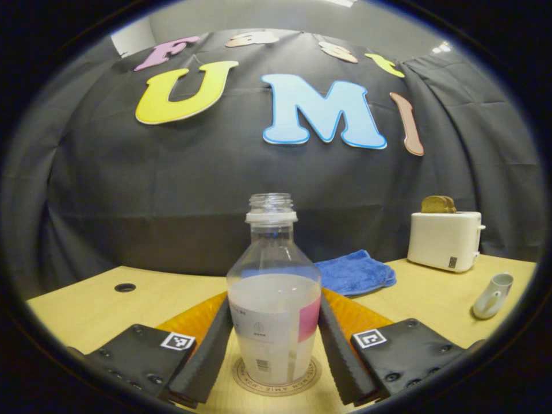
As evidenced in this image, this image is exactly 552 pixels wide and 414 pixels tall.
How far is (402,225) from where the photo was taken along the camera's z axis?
1.633 feet

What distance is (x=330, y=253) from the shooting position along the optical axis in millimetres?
476

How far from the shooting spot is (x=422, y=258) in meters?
0.396

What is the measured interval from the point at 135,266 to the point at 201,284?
0.862 feet

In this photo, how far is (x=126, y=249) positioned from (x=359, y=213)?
71.5 centimetres

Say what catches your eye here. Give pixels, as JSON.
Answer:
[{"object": "round coaster", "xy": [247, 380]}, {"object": "clear water bottle", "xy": [273, 299]}, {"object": "teapot", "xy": [490, 296]}]

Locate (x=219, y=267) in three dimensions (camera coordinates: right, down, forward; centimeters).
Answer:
(-15.0, 18.5, 45.2)

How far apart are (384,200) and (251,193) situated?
391 millimetres

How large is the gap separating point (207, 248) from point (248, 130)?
0.369 m

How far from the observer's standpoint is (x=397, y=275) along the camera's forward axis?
382mm

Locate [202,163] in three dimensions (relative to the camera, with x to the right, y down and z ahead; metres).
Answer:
(-0.187, -0.129, 0.432)

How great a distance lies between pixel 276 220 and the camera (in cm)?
10.9

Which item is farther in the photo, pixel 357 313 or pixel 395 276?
pixel 395 276

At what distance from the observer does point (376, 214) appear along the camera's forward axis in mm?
483

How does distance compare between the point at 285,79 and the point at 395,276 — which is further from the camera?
the point at 285,79

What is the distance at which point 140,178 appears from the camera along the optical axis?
1.349ft

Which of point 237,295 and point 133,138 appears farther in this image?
point 133,138

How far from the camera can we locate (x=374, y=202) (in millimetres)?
480
